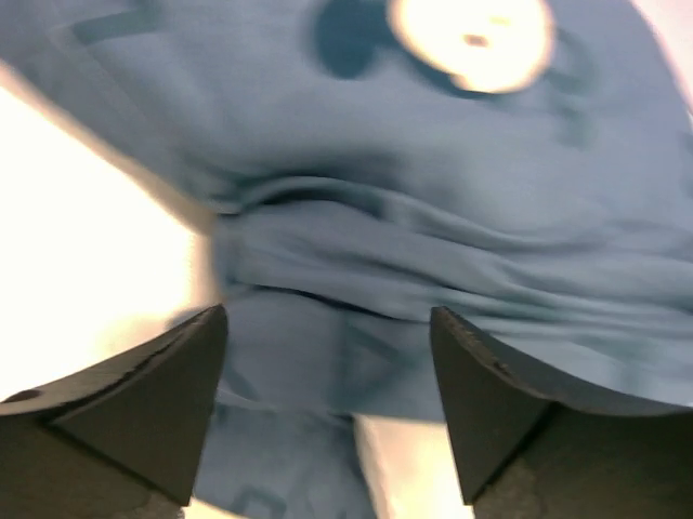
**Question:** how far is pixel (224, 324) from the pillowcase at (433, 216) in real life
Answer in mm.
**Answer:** 101

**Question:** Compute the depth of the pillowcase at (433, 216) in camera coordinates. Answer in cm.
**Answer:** 19.0

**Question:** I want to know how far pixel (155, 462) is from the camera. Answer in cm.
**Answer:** 9.3

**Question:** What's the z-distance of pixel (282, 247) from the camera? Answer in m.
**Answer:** 0.195

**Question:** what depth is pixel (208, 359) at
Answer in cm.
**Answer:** 12.8

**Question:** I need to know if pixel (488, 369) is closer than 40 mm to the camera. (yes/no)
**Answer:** No

